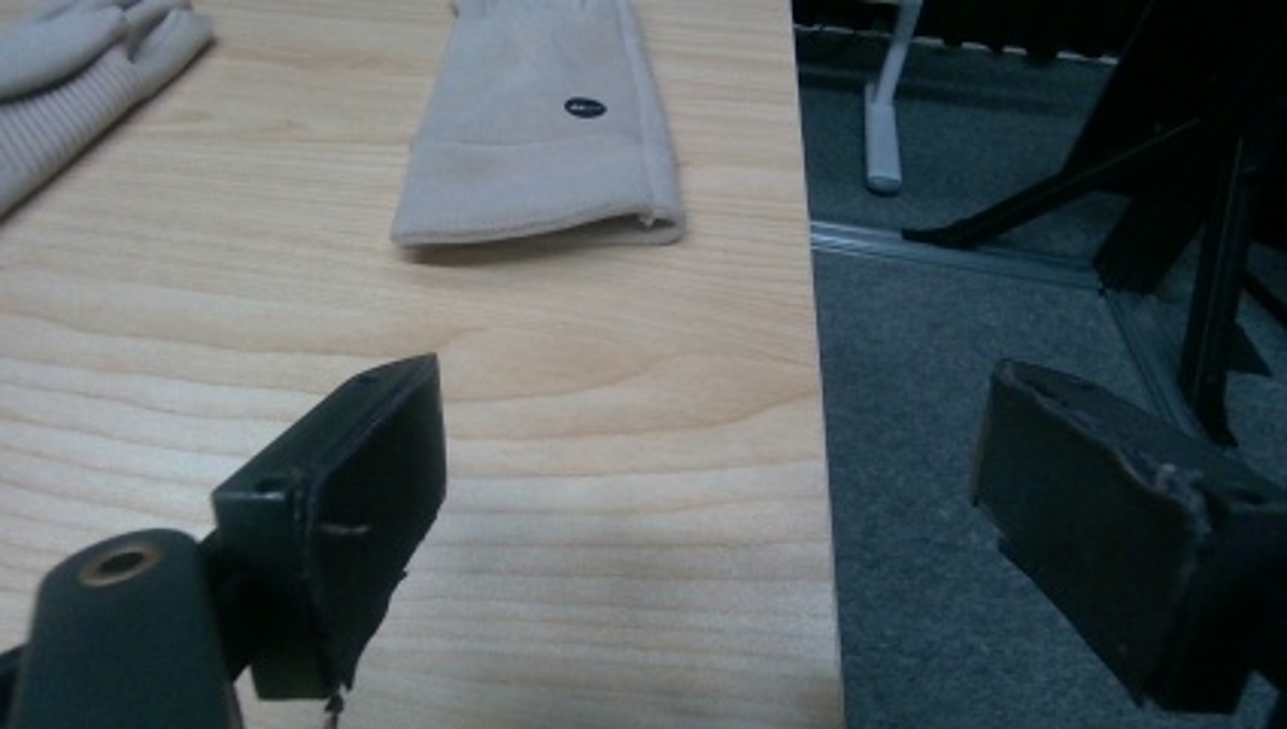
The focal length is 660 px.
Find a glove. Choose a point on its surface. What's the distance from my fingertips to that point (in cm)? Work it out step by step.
Where the fingertips would meet: at (694, 402), depth ~ 11.2 cm
Glove: at (541, 156), depth ~ 21.3 cm
Ahead = object depth - fingertip depth = 21.3 - 11.2 = 10.1 cm
Right of the fingertips ~ -4.1 cm
Down from the fingertips ~ -7.4 cm
Total distance = sqrt(ahead**2 + right**2 + down**2) = sqrt(10.1**2 + (-4.1)**2 + (-7.4)**2) = 13.2 cm
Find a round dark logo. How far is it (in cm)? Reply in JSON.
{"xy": [584, 107], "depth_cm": 23.5}
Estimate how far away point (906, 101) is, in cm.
167.5
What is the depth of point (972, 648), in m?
0.733
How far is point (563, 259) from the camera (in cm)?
19.5
